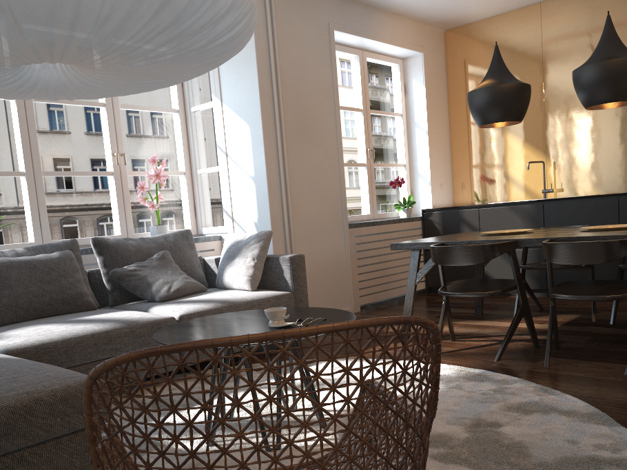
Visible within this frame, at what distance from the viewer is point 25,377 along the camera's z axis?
2.06 metres

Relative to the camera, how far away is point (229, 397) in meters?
0.99

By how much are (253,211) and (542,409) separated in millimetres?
2946

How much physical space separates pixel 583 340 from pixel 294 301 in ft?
6.15

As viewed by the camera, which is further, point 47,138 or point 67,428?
point 47,138

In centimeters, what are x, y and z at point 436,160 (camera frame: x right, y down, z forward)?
(132, -80, 666)

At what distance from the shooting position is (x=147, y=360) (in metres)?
0.97

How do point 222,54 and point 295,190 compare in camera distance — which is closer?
point 222,54

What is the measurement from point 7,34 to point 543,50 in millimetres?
5530

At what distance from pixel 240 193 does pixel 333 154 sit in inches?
36.8

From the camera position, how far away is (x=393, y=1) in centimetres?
576

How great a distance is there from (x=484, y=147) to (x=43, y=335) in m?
5.03

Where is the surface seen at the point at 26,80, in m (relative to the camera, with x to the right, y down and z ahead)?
(-1.03, -0.55, 2.24)

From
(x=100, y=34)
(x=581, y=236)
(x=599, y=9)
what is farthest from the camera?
(x=599, y=9)

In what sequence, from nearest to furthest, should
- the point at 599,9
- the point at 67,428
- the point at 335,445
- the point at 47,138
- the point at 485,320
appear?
the point at 335,445 < the point at 67,428 < the point at 485,320 < the point at 599,9 < the point at 47,138

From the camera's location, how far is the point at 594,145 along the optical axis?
5.86 m

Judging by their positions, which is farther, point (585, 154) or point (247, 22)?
point (585, 154)

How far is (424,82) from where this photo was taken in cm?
652

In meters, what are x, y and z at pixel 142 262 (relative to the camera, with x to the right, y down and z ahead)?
(-1.17, 0.19, 4.14)

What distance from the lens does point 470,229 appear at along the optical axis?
237 inches

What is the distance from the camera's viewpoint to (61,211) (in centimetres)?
5026

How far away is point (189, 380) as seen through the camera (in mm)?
3514

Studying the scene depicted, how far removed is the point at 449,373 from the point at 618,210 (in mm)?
2783
